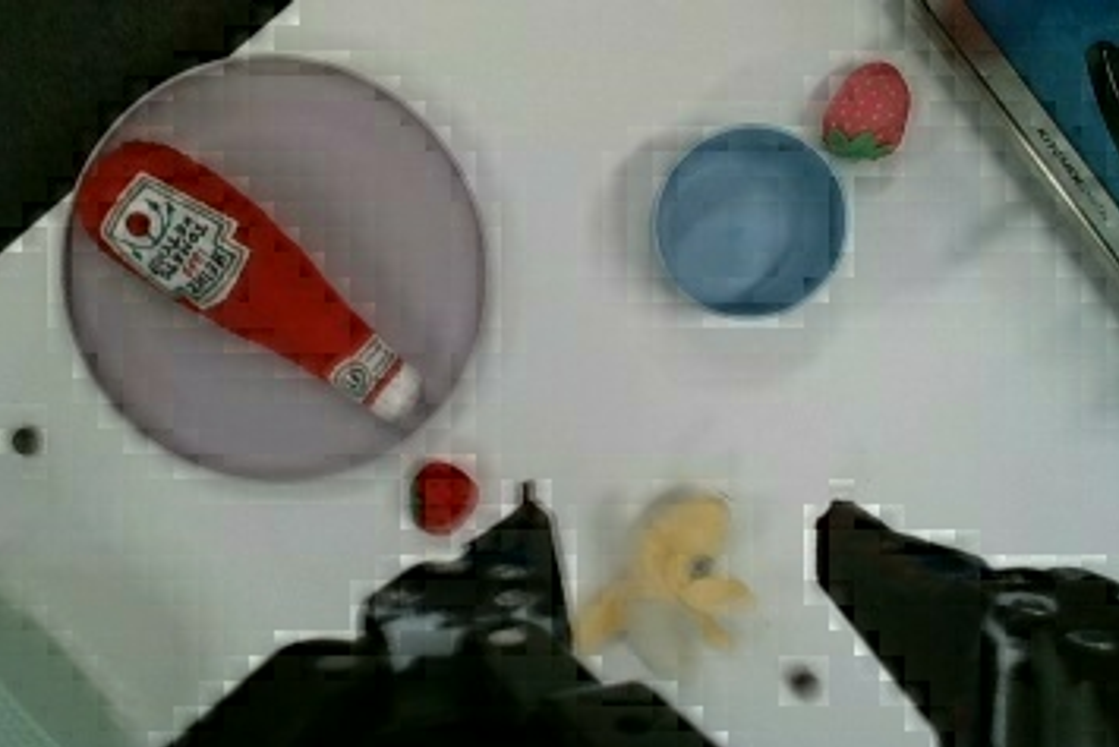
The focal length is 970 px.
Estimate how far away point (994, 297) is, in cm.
60.0
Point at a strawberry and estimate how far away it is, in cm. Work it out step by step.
Location: (868, 108)
Opposite edges: (865, 64), (865, 159)
Apparent span = 159 - 64 = 95 px
True span: about 5.5 cm
Depth = focal length * true span / apparent span = 970 * 5.5 / 95 = 56.2 cm
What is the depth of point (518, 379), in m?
0.593
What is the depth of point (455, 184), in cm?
59.4
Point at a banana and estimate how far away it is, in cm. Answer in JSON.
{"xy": [672, 575], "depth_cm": 59.5}
